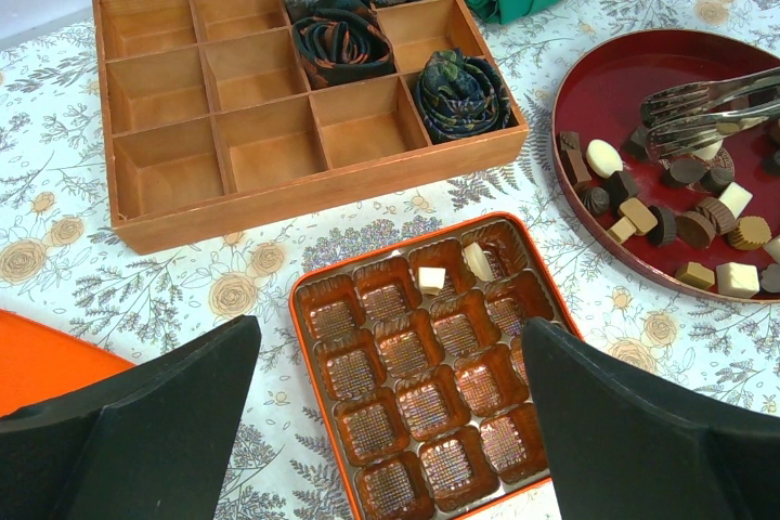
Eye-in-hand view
- Straight-line distance, gripper fingertips to the orange lid? Use inches. Round it. Write numbers in words.
- fourteen inches
- Lateral offset direction of the tray at (x=237, y=156) relative to the TCP: left or right?
- left
- From the fingertips, how far forward (along the gripper axis) is the tray at (x=237, y=156)? Use inches. Round it. Write numbers in words.
- eleven inches
